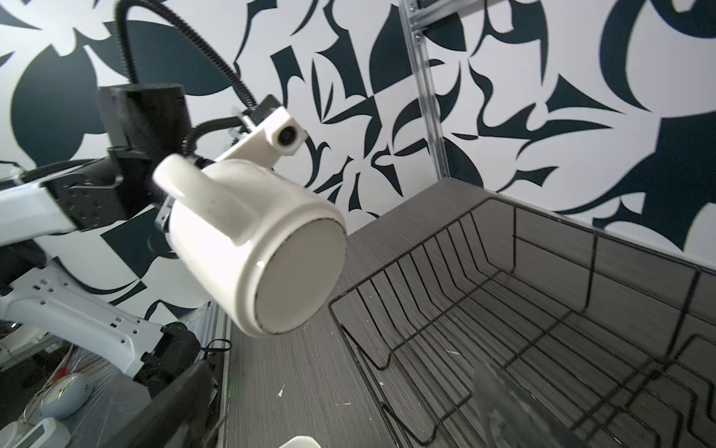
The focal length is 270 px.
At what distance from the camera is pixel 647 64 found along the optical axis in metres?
0.380

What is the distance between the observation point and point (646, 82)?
38.9cm

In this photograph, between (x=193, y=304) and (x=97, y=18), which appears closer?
(x=97, y=18)

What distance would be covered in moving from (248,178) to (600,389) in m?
0.429

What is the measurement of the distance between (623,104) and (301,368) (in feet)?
2.114

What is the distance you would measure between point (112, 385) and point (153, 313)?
16.8 centimetres

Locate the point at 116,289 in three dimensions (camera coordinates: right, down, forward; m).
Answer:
(-0.621, 0.157, 0.657)

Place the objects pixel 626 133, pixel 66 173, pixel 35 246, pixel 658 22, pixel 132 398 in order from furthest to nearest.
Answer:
pixel 132 398 > pixel 626 133 > pixel 658 22 > pixel 35 246 > pixel 66 173

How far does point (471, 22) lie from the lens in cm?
56.9

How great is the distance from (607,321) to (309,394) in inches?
17.20

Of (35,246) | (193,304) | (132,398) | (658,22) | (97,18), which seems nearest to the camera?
(35,246)

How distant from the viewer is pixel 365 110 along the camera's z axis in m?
0.746

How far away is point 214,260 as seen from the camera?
0.134 meters

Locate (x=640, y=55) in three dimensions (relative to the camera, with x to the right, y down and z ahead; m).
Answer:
(0.377, -0.211, 0.381)

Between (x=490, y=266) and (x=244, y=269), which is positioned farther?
(x=490, y=266)

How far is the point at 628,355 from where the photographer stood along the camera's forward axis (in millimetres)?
341

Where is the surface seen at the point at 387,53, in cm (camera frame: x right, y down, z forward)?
(7.4, -42.5, 71.7)

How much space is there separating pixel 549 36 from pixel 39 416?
4.069ft

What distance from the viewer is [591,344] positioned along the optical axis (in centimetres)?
36.1

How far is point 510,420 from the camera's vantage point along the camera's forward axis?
0.078 metres

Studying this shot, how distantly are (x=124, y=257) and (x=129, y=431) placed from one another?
0.785m

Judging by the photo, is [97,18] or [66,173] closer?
[66,173]

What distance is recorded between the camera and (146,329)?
1.281 feet
